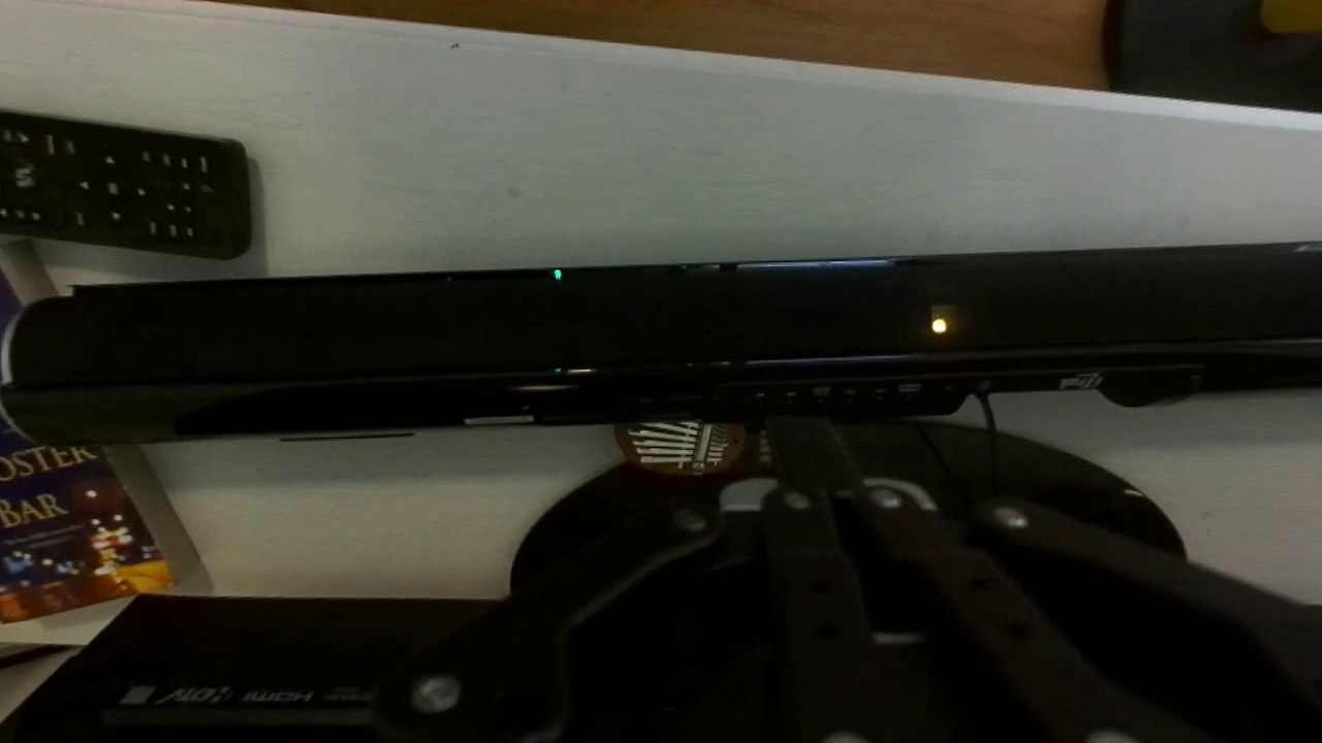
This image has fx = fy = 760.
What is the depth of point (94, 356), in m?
0.324
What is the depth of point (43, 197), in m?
0.344
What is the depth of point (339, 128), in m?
0.363
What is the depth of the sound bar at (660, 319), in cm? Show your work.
Real size ≈ 7.1 cm
Edges: (658, 265), (664, 418)
Apparent size = √((664 - 658)² + (418 - 265)²) = 153 px
Depth = focal length × real size / apparent size = 760 × 7.1 / 153 = 35.3 cm
